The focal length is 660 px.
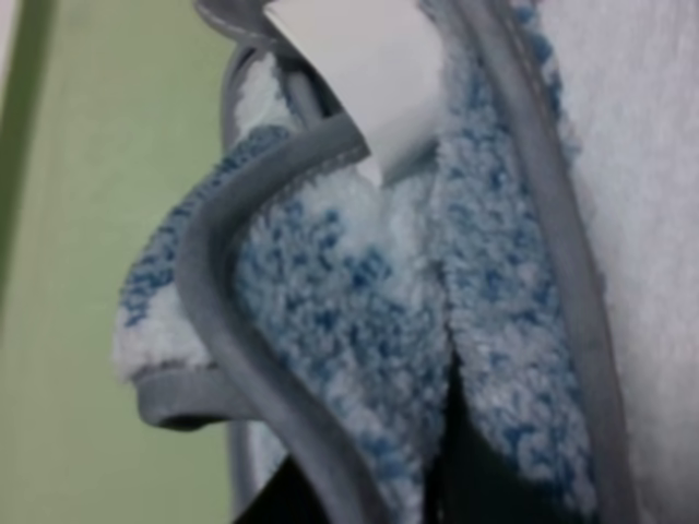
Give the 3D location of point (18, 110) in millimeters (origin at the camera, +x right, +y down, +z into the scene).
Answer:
(-120, -54, 242)

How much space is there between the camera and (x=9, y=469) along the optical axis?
0.22 metres

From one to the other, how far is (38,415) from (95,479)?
29 mm

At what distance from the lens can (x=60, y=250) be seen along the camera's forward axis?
233 mm

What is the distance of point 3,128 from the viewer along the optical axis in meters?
0.24

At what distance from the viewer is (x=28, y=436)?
8.81 inches

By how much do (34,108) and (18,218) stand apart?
0.134 ft

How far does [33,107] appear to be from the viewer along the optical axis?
0.796 ft

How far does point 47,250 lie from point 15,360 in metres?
0.04

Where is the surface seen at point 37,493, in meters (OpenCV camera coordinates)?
(-0.103, 0.077, 0.221)

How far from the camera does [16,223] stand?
0.773ft

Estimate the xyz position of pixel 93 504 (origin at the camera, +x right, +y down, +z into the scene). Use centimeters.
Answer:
(-8.4, 7.9, 21.8)

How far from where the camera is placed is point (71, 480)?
0.723ft

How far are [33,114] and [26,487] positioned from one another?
0.13 m

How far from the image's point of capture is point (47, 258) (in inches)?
9.17

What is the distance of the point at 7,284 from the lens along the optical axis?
23.3 centimetres
